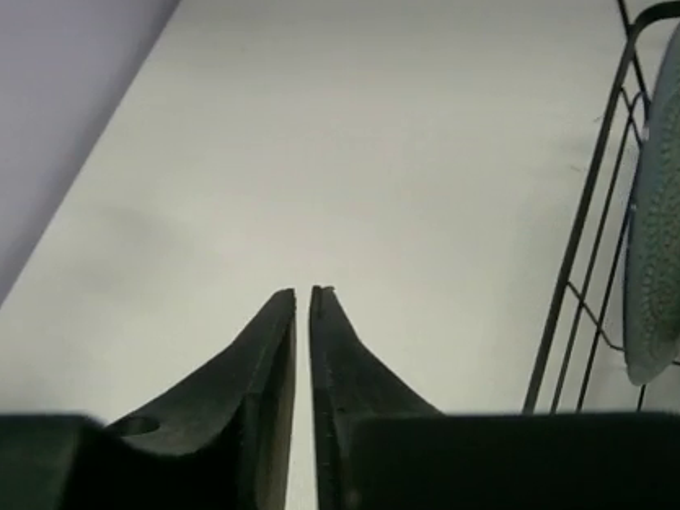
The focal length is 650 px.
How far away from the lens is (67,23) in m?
0.804

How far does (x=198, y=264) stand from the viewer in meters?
0.684

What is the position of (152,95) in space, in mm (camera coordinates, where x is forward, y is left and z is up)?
(858, 255, 217)

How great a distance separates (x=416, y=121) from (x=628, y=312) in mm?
380

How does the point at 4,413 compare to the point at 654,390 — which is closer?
the point at 654,390

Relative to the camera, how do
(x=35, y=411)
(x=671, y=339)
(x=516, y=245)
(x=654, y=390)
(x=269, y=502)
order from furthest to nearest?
1. (x=35, y=411)
2. (x=516, y=245)
3. (x=654, y=390)
4. (x=671, y=339)
5. (x=269, y=502)

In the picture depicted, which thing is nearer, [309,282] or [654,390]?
[654,390]

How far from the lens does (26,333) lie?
76.1cm

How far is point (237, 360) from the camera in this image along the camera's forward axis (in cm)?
10.0

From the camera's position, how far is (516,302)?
1.697 ft

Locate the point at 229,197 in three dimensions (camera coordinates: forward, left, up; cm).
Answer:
(70.9, 12.3, 6.3)

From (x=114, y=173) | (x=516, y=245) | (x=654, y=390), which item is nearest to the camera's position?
(x=654, y=390)

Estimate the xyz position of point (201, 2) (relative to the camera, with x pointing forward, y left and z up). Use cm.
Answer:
(90.9, 20.1, 36.6)

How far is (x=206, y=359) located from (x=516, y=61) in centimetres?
41.9

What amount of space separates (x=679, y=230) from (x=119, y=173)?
684 millimetres

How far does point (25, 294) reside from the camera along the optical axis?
795 mm

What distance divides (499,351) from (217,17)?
24.55 inches

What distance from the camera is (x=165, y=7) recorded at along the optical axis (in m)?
0.910

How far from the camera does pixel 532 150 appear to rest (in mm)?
573

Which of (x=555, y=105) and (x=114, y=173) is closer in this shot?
(x=555, y=105)

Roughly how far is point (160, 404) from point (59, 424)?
0.170 feet

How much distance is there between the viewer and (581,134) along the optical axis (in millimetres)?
559
